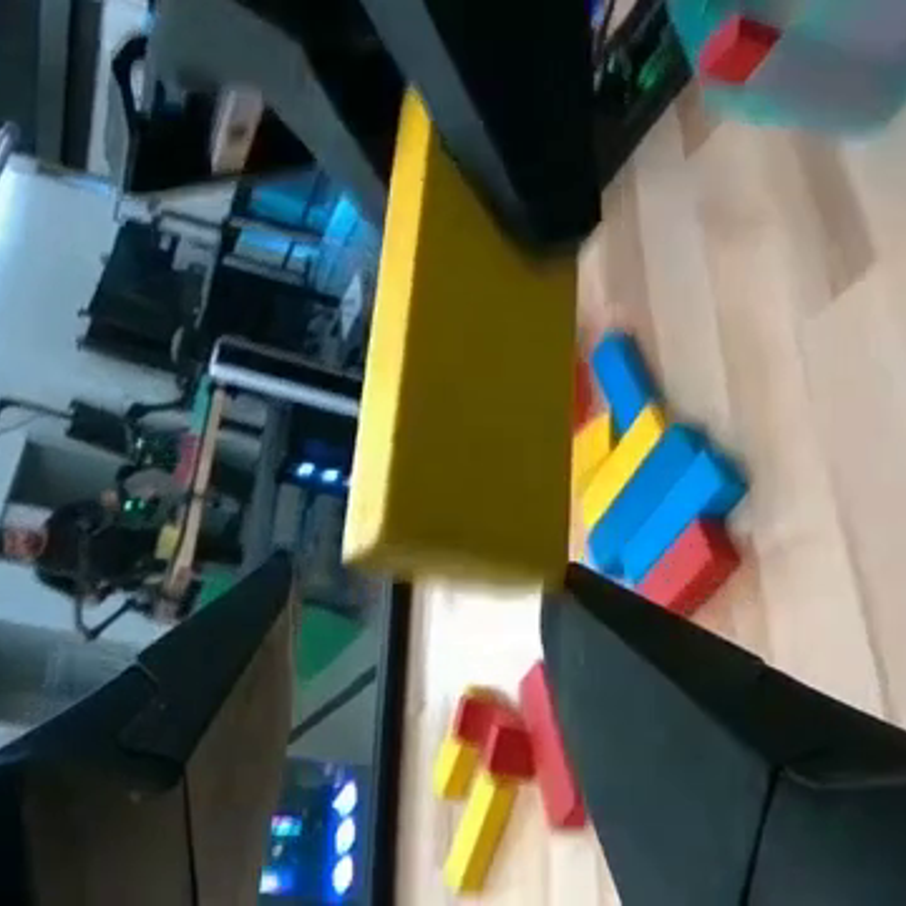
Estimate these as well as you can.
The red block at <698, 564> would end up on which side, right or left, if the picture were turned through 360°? right
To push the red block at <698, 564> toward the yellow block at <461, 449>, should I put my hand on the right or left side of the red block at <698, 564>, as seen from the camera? right
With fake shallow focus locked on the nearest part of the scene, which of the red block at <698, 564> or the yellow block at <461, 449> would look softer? the red block
